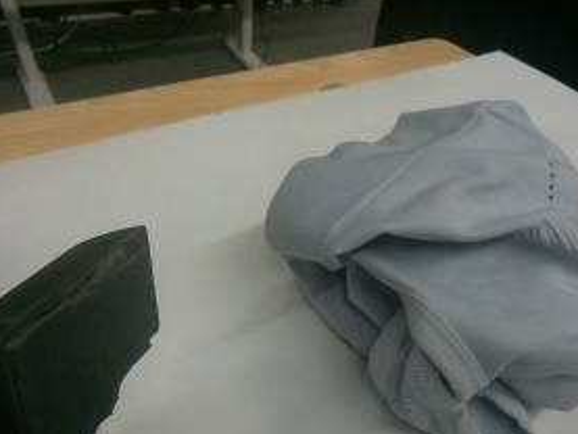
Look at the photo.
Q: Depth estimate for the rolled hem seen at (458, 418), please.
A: It's 18.0cm away.
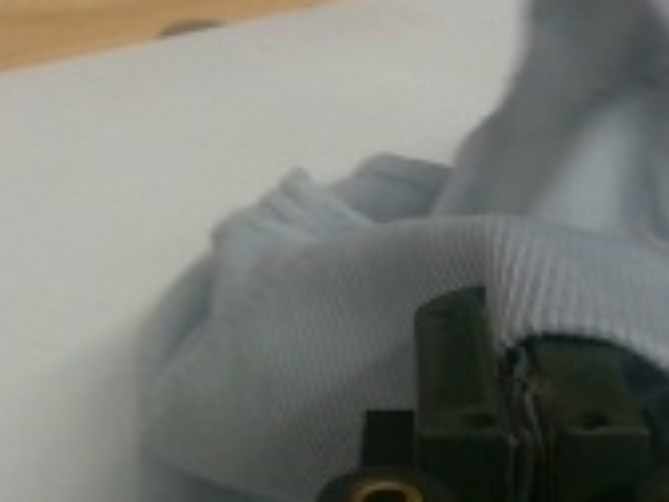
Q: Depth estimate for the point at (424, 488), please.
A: It's 7.2cm away.
